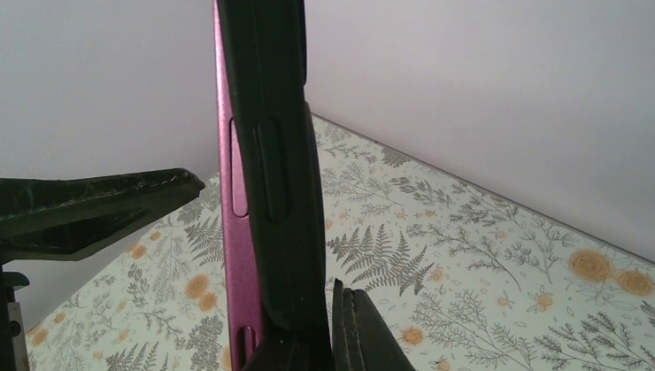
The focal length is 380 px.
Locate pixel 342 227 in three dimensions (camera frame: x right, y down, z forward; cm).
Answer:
(2.3, 6.2, 57.3)

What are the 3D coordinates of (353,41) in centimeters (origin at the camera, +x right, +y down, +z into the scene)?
(3.7, -20.5, 53.5)

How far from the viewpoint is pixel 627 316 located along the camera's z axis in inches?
15.02

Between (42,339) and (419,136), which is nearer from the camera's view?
(419,136)

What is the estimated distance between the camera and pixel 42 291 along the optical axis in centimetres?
70.5

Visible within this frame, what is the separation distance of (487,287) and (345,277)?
17.6cm

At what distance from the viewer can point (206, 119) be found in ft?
2.530

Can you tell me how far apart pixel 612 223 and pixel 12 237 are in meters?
0.512

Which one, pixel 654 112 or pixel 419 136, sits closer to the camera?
pixel 654 112

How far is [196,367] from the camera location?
0.500 meters

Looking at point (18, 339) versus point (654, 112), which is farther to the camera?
point (654, 112)

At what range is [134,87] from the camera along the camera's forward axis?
660mm

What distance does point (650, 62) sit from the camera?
28.3cm

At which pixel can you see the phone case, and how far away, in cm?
(274, 96), 5.8 cm

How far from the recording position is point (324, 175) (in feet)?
2.168

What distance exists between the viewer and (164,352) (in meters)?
0.531

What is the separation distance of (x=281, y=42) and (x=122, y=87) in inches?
27.75

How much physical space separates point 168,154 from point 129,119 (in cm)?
10.1
